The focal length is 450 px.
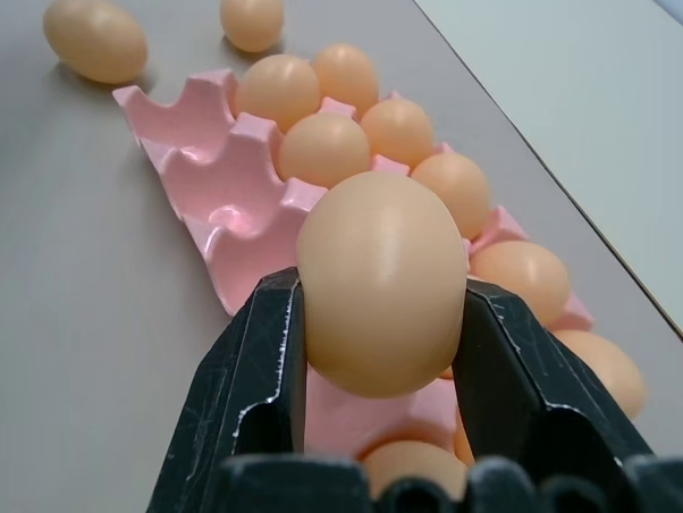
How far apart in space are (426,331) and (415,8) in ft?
1.206

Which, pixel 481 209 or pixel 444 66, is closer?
pixel 481 209

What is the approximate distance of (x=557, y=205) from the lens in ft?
0.899

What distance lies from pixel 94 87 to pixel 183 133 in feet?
0.196

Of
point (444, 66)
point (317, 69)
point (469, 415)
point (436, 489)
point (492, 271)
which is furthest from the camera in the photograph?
point (444, 66)

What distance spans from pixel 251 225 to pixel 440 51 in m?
0.238

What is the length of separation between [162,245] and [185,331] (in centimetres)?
4.2

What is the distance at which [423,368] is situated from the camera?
85 millimetres

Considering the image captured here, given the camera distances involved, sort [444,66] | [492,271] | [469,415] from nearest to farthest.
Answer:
[469,415] → [492,271] → [444,66]

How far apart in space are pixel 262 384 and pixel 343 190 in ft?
0.168

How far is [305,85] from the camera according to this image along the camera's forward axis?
21.2cm

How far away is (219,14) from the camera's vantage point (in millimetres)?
292

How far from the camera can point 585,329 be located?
0.188 metres

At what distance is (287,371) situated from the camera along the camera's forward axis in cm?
6.3

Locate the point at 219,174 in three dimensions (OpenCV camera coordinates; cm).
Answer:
(-5.3, -3.6, 19.7)

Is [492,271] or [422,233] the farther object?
[492,271]

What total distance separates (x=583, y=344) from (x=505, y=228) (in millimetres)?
61

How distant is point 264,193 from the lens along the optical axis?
19.4 centimetres

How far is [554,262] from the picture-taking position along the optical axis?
182 millimetres

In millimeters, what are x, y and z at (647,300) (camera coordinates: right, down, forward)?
(170, 24, 245)

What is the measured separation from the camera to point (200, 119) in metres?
0.213

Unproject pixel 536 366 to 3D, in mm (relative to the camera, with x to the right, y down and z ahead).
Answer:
(28, 16, 65)

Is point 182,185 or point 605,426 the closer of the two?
point 605,426
